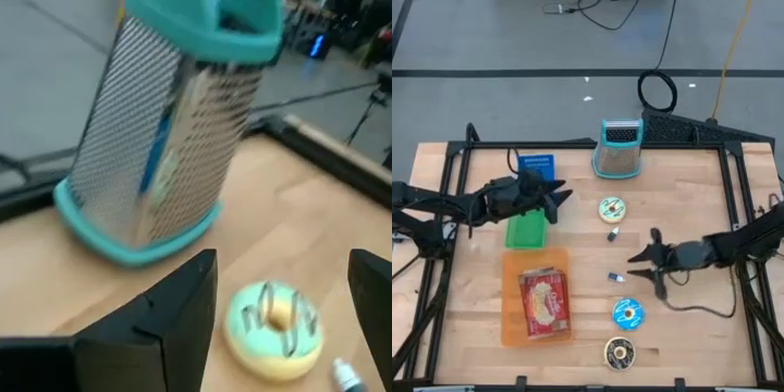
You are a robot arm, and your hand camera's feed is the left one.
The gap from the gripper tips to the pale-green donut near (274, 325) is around 7.7 inches.
